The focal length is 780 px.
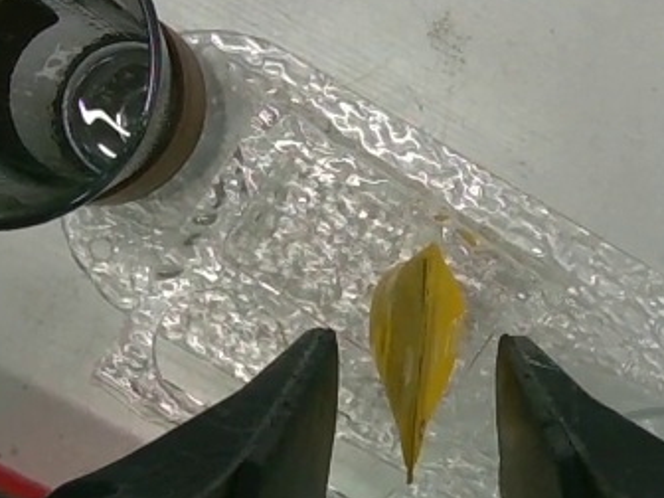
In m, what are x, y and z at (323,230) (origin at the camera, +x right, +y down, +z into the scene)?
(-0.003, -0.007, 0.301)

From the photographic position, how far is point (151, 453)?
0.294ft

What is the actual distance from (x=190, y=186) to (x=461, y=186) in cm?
10.3

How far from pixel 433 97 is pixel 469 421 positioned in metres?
0.126

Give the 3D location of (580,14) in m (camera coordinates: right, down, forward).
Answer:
(0.095, -0.090, 0.290)

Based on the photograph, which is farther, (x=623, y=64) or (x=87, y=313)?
(x=87, y=313)

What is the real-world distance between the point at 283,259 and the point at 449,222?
0.065 meters

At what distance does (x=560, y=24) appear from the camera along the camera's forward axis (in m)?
0.291

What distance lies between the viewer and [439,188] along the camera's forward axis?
296 mm

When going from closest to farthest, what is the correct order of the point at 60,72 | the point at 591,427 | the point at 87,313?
the point at 591,427 → the point at 60,72 → the point at 87,313

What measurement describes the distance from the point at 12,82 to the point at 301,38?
0.101m

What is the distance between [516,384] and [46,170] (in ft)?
0.637

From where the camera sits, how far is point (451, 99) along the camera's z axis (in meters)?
0.296

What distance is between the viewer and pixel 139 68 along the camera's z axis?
299mm

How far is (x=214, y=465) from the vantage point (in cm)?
8.4

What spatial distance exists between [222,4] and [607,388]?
0.209 m

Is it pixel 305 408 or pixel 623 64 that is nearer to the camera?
pixel 305 408

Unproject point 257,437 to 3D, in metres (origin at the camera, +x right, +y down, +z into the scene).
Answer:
(-0.009, 0.022, 0.093)

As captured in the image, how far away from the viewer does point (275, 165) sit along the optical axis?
0.301 meters

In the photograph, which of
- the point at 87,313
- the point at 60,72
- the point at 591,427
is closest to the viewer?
the point at 591,427

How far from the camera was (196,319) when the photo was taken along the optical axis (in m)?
0.307

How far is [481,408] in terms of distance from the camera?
0.299 metres
